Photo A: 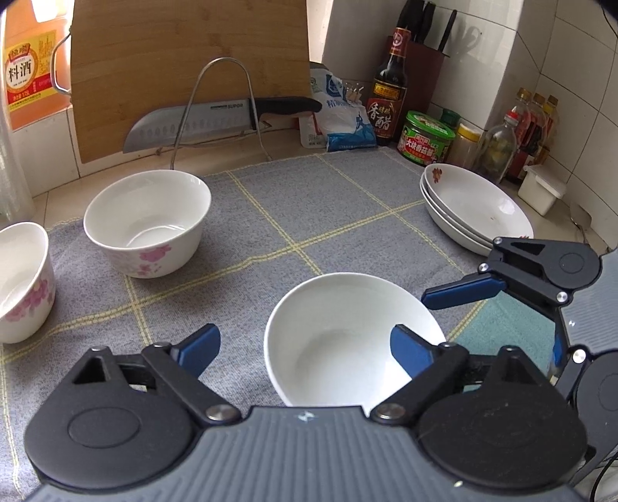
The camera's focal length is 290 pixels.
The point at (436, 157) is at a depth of 48 cm.
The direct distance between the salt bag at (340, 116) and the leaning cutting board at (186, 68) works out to 26 cm.
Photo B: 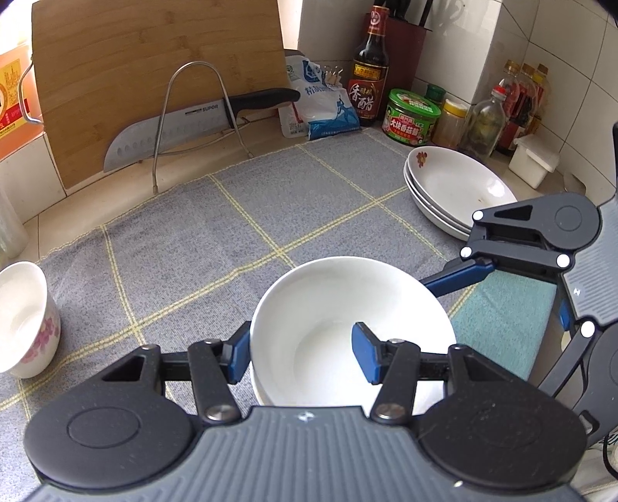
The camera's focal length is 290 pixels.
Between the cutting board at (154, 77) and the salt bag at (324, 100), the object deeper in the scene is the salt bag.
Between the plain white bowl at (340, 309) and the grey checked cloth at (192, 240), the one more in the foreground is the plain white bowl.
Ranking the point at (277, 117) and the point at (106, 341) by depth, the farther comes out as the point at (277, 117).
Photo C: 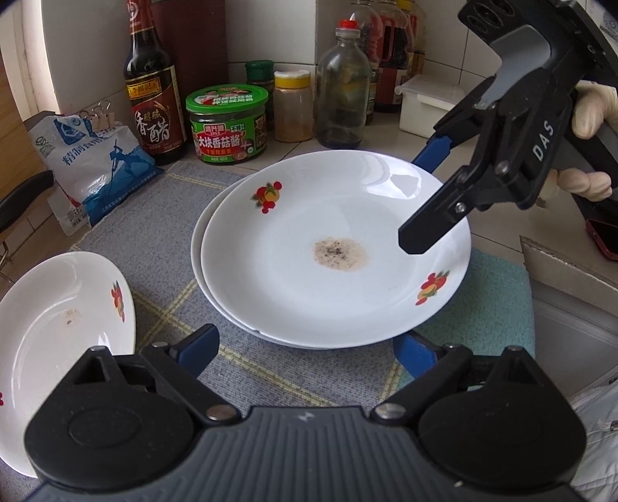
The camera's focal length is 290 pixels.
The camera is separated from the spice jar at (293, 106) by 34 cm.
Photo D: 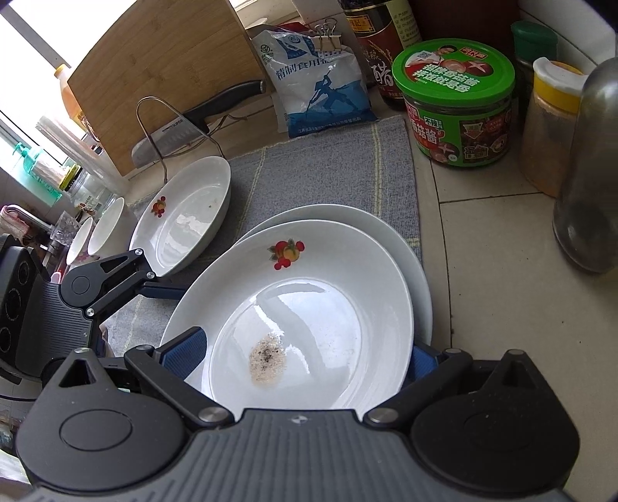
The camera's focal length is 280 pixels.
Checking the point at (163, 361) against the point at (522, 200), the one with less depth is the point at (163, 361).
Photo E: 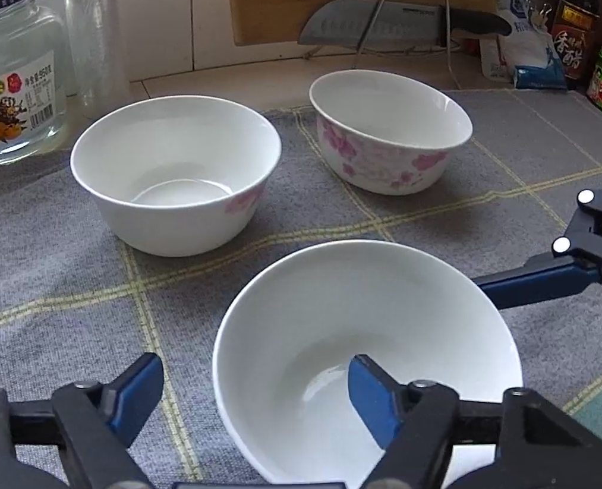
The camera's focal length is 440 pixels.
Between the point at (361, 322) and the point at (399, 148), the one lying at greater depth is the point at (399, 148).
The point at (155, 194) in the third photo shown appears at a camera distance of 29 cm.
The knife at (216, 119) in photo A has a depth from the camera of 33 cm.
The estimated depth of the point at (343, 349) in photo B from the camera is 18 cm.
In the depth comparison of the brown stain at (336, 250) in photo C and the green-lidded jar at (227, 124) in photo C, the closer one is the brown stain.
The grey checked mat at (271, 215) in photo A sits 30 cm from the camera.
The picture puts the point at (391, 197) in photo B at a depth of 36 cm.
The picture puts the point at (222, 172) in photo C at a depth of 32 cm.
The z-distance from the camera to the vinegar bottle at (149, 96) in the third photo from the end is 27 cm.
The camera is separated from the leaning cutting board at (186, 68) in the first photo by 27 cm.
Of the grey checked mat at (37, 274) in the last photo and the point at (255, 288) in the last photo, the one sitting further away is the grey checked mat at (37, 274) in the last photo.
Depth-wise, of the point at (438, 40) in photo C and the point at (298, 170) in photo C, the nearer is the point at (298, 170) in photo C.
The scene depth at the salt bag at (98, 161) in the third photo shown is 24 cm.
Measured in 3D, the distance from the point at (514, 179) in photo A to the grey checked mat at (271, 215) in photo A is 66 cm.
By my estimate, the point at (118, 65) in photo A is 22 cm from the camera.
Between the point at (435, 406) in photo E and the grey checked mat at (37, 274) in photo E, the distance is 21 cm.
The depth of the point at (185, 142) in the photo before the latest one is 40 cm.
